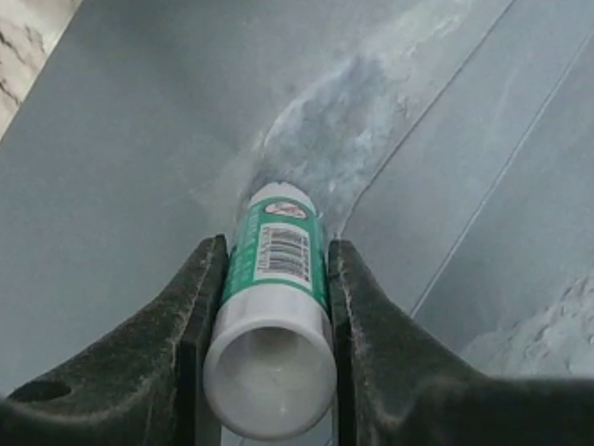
The estimated depth of point x=211, y=129 from the camera is 17.1 centimeters.
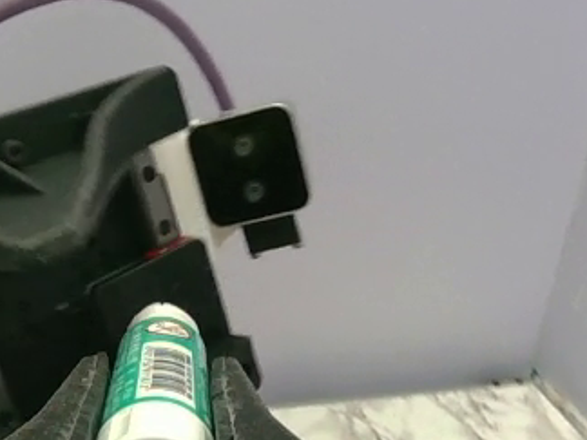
The estimated depth of point x=397, y=20 from the camera is 68.8 centimeters.
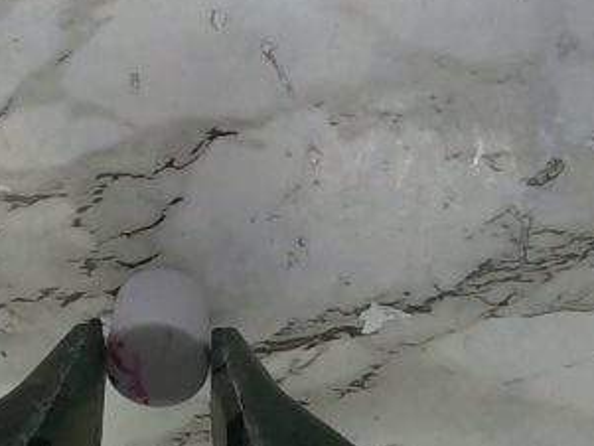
The estimated depth of point x=342, y=322 from the camera is 16.6 centimeters.
